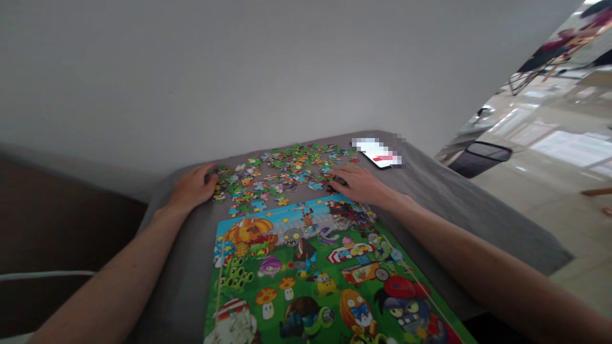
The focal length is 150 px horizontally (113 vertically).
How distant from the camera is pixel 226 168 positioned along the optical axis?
41.1 cm

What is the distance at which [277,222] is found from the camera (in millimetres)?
295

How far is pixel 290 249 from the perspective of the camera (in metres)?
0.25

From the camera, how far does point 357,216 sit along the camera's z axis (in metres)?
0.29

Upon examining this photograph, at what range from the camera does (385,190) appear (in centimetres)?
26.4

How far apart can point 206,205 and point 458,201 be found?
1.693 ft

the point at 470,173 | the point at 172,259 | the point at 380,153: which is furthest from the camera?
the point at 470,173

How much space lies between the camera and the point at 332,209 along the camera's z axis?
0.31m

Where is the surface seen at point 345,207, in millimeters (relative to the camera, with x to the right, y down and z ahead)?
(71, 93, 313)

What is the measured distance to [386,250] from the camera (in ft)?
0.81

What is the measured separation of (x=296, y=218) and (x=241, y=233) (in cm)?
10.3

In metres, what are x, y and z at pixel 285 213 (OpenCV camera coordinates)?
(-0.049, 0.109, 0.308)

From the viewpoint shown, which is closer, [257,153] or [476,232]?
[476,232]

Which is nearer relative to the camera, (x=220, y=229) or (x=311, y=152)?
(x=220, y=229)

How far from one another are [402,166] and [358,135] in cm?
19.3

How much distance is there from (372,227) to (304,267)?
141mm

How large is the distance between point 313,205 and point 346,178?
10.3 centimetres

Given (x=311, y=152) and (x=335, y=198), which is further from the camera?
(x=311, y=152)

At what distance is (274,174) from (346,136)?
0.938 feet

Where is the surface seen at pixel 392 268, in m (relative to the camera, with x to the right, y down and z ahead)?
(0.120, 0.188, 0.226)

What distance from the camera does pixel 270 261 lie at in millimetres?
243

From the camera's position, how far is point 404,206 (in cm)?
23.8

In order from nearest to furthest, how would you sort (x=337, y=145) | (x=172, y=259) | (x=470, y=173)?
1. (x=172, y=259)
2. (x=337, y=145)
3. (x=470, y=173)
